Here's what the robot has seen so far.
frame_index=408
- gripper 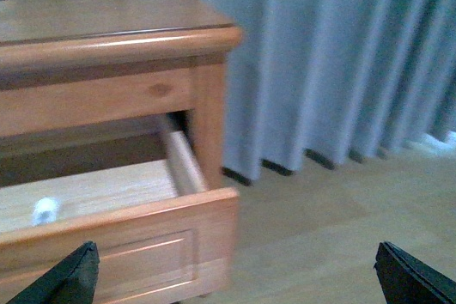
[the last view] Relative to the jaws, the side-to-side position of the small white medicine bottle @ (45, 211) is 20.9 centimeters to the left.
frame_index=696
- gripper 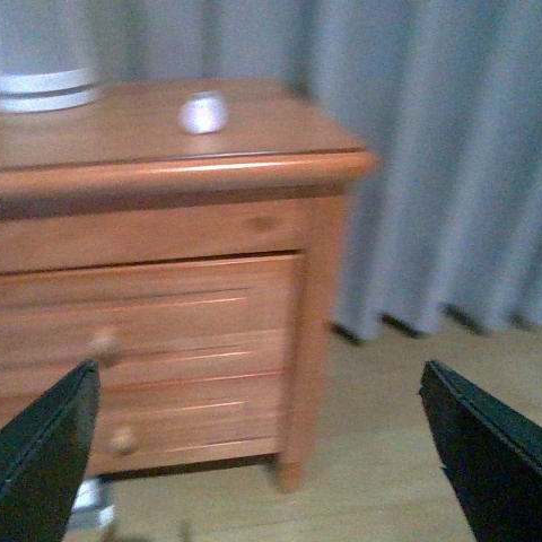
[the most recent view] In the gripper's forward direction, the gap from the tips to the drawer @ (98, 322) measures 28.2 centimeters.
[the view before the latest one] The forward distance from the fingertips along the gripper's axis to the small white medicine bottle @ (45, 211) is 26.7 centimeters.
